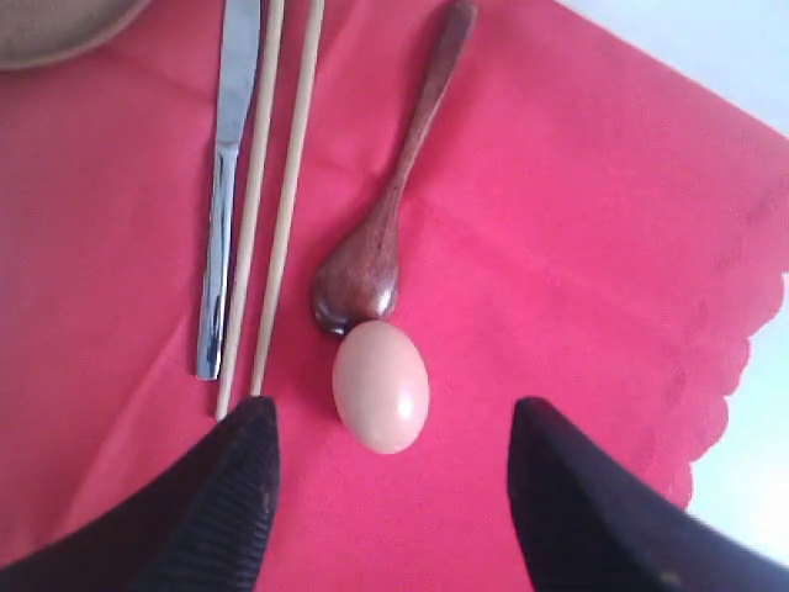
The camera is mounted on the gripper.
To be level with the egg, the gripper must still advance 12 centimeters.
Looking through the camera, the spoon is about 28 centimeters away.
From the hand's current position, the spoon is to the left.
